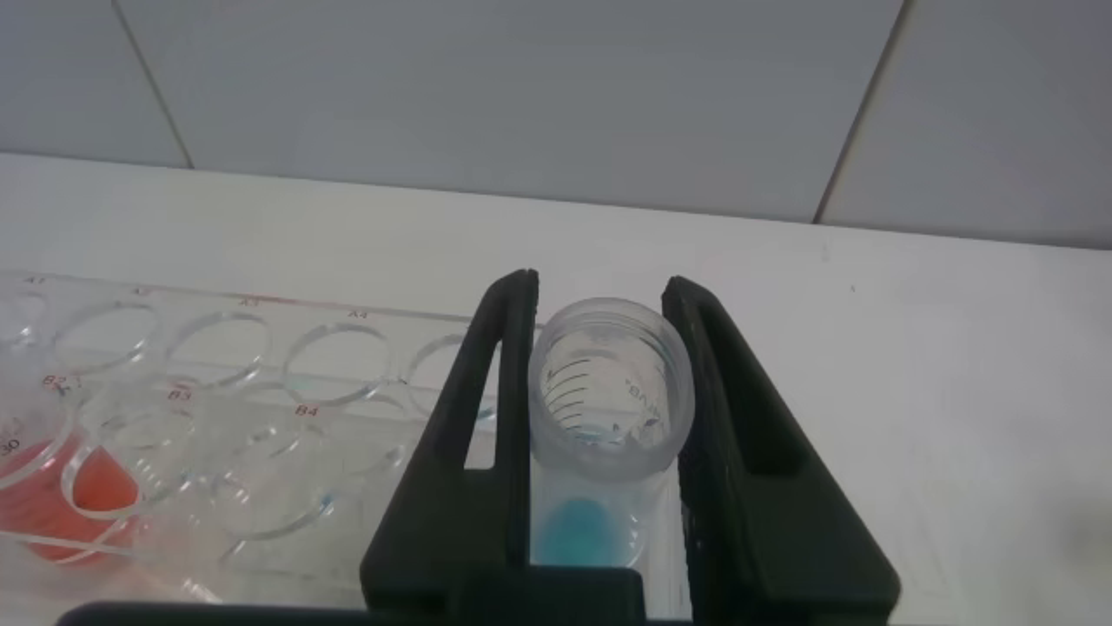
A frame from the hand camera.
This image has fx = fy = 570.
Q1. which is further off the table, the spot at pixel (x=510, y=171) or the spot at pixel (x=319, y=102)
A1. the spot at pixel (x=319, y=102)

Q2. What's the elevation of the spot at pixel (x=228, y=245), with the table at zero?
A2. 0.0 centimeters

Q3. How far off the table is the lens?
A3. 19.3 centimeters

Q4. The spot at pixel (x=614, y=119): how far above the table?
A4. 5.5 centimeters

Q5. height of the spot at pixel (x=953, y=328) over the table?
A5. 0.0 centimeters

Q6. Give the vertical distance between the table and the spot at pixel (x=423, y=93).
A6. 6.3 centimeters

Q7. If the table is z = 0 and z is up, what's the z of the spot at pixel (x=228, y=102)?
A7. 5.0 centimeters

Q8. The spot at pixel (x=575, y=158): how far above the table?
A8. 3.0 centimeters

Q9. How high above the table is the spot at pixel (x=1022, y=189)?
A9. 3.4 centimeters

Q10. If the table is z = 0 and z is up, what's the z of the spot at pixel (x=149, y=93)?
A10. 5.2 centimeters

